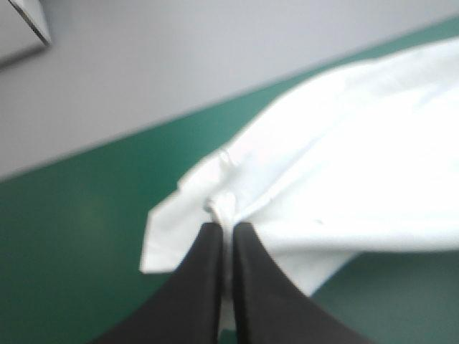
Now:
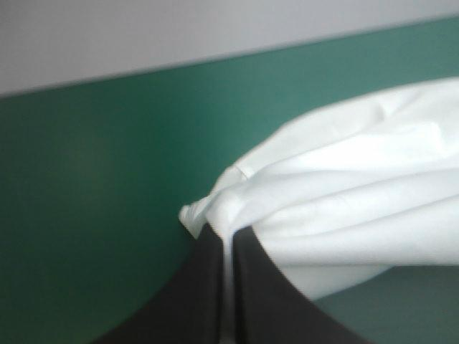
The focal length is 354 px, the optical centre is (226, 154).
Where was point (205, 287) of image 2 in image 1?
on the gripper
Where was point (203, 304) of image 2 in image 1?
on the gripper
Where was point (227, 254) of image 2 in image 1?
moved
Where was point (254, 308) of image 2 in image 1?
on the gripper
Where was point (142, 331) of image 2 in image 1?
on the gripper
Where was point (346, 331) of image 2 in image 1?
on the gripper
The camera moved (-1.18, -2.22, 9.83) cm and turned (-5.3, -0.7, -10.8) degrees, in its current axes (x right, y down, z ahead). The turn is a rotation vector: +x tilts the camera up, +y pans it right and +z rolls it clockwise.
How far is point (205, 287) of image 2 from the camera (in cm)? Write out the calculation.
In image 1: it moves with the camera, so can't triangulate
Estimated depth ≈ 7.8 cm
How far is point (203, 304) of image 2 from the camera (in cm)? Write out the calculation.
In image 1: it moves with the camera, so can't triangulate
Estimated depth ≈ 7.1 cm
